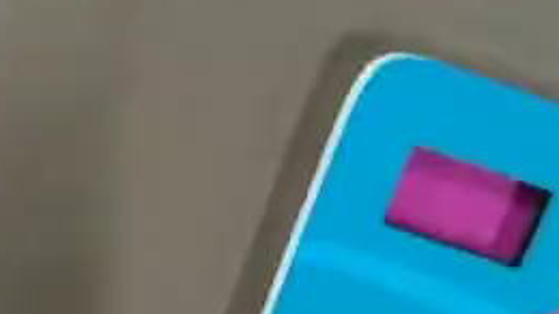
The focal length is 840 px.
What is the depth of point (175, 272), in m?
0.149
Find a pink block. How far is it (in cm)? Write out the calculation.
Position in the image: (467, 205)
Edge pixels: (400, 183), (534, 229)
Span in the image = √((534 − 400)² + (229 − 183)²) = 142 px
Physical span ≈ 2.5 cm
Depth = focal length × physical span ÷ span in the image = 840 × 2.5 ÷ 142 = 14.8 cm
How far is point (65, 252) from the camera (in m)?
0.149
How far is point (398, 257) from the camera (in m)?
0.140
